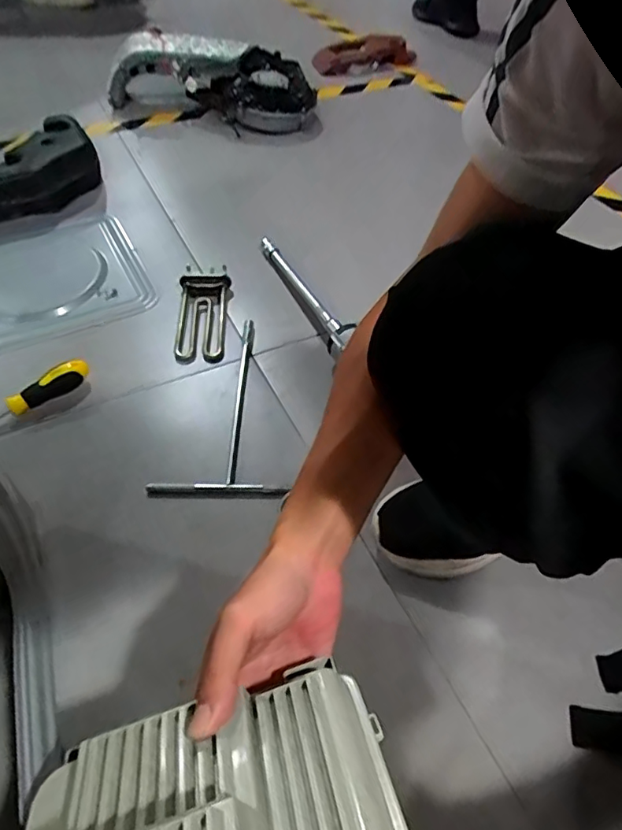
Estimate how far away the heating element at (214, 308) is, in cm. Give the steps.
Edges: (224, 268), (215, 364)
Actual size ≈ 14.3 cm
Apparent size = √((224 - 215)² + (364 - 268)²) = 96 px
Focal length ≈ 540 px
Distance = focal length × actual size / apparent size = 540 × 14.3 / 96 = 80.4 cm
